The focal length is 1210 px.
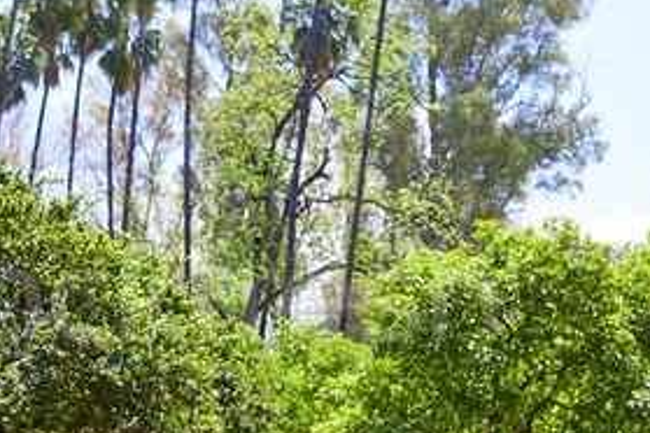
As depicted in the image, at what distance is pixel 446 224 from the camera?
125 ft

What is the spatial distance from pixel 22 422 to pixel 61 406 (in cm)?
46

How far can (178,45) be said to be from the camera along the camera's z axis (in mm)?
41762

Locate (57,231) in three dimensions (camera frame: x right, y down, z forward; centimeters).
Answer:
(-250, 13, 1113)

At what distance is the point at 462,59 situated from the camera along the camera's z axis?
40.3 metres

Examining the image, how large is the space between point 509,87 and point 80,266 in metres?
31.5

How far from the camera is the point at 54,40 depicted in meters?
37.4

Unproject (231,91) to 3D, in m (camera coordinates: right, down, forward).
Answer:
(-2.82, -3.75, 36.63)

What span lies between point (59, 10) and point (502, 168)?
14.6 metres

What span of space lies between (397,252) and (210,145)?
700cm

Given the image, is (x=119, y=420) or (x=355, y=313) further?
(x=355, y=313)

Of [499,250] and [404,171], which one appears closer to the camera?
[499,250]

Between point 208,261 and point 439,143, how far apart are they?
825 centimetres

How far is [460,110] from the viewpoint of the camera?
38.3 meters

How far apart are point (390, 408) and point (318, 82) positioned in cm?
1918

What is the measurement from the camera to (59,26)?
3674 centimetres

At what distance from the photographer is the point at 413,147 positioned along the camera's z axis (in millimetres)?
38797

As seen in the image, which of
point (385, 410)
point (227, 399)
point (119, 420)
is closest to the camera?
point (119, 420)

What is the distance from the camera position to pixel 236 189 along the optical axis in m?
39.4

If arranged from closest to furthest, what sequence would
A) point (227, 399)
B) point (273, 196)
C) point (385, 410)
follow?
point (227, 399) < point (385, 410) < point (273, 196)

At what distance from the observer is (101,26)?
3711 centimetres

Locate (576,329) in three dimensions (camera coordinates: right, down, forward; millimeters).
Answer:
(3890, 1777, 19369)
